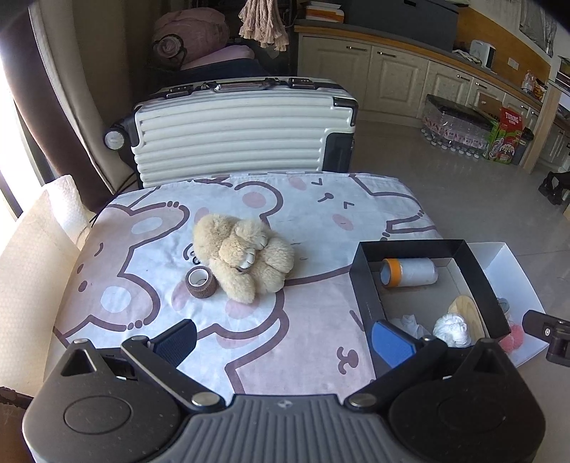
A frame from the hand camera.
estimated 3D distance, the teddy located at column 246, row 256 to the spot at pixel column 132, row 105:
63.1 centimetres.
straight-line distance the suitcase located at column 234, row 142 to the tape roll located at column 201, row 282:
30.1 centimetres.
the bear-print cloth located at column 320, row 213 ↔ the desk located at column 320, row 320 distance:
21.9 centimetres.
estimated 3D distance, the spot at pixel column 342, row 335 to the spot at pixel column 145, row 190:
50.0 centimetres.
